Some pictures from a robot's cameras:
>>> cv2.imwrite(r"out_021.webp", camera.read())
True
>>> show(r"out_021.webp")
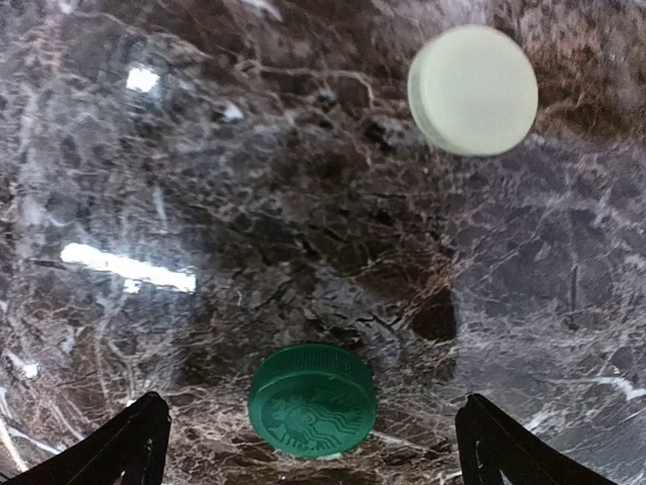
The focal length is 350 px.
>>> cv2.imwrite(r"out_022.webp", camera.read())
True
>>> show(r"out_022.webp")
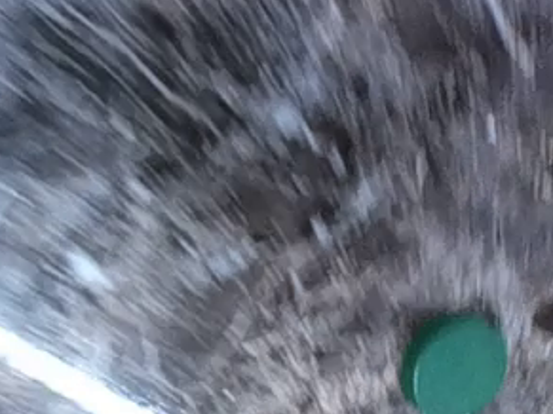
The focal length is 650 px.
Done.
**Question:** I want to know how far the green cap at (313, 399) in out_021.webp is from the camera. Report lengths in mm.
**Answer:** 91

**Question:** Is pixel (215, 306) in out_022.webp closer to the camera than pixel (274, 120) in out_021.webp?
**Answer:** No.

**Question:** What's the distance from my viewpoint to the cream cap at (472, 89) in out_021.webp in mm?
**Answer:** 69

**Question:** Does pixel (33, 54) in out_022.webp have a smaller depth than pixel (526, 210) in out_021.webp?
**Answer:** No.

